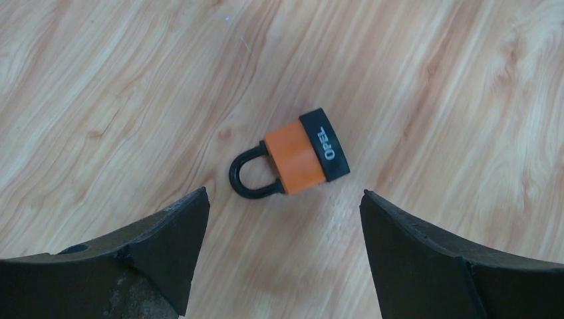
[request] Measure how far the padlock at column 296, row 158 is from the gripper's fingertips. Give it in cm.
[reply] Around 3.6 cm.
